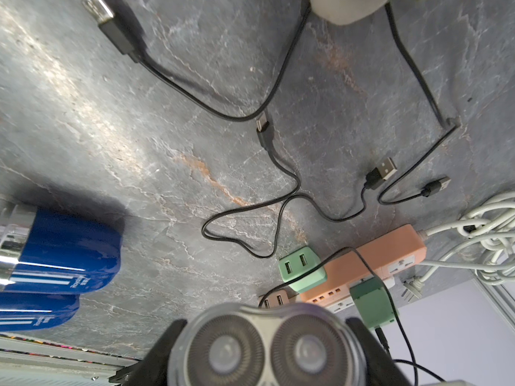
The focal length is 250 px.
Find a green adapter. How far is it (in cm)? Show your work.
Pixel: (368, 293)
Edge pixels: (358, 310), (388, 297)
Apparent span = sqrt((388 - 358)**2 + (310 - 297)**2) = 33 px
True span ~ 3.8 cm
Depth = focal length * true span / apparent span = 250 * 3.8 / 33 = 28.8 cm
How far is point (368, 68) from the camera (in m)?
0.15
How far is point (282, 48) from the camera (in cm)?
12.6
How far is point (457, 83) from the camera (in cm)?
17.1
